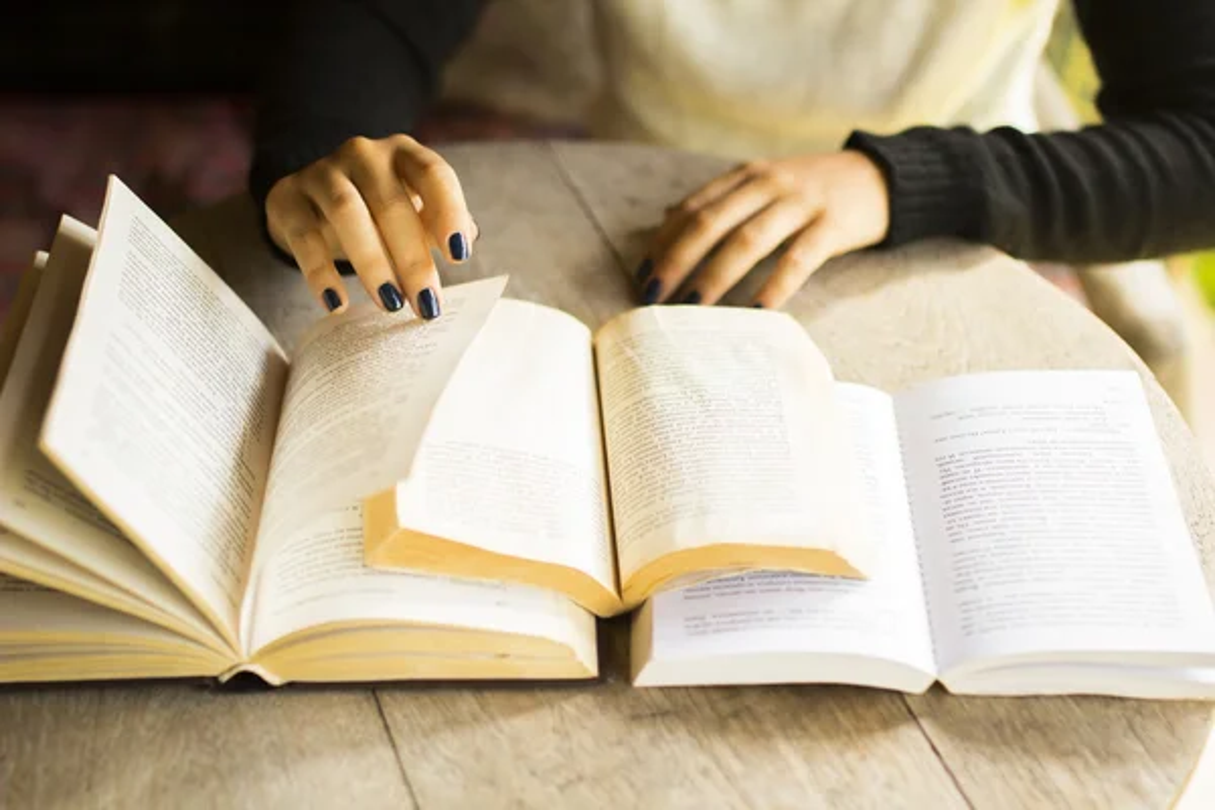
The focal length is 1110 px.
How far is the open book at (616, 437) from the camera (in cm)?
62.6
